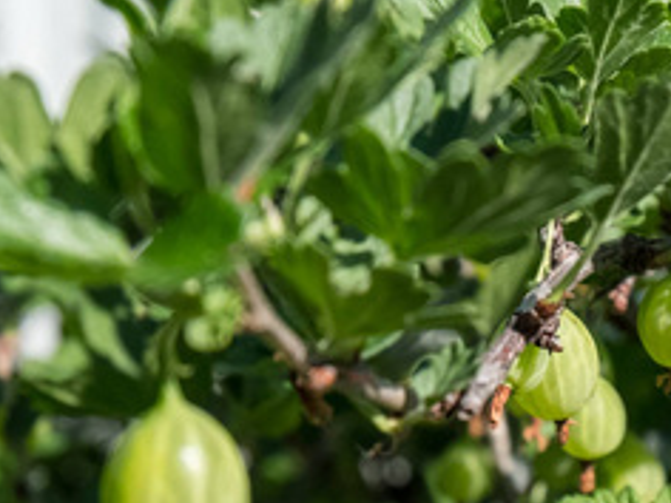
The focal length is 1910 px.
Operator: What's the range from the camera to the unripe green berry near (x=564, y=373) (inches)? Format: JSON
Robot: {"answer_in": 10.5}
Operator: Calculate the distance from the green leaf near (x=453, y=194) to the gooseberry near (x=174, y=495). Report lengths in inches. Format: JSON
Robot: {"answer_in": 1.9}
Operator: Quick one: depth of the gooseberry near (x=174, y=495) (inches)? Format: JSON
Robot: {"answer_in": 8.6}
